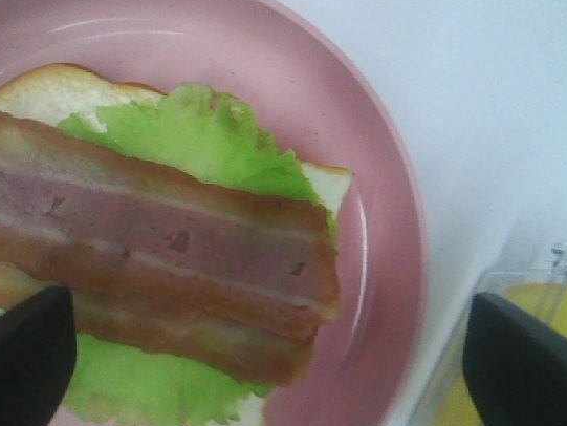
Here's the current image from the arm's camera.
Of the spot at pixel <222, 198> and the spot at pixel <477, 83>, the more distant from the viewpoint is the spot at pixel <477, 83>.
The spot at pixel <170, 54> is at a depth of 20 centimetres.
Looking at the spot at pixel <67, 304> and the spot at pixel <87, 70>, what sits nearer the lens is the spot at pixel <67, 304>.
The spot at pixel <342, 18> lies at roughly 23 centimetres from the camera.
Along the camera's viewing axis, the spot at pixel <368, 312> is 23 centimetres out.
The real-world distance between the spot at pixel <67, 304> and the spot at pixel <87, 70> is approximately 9 centimetres.
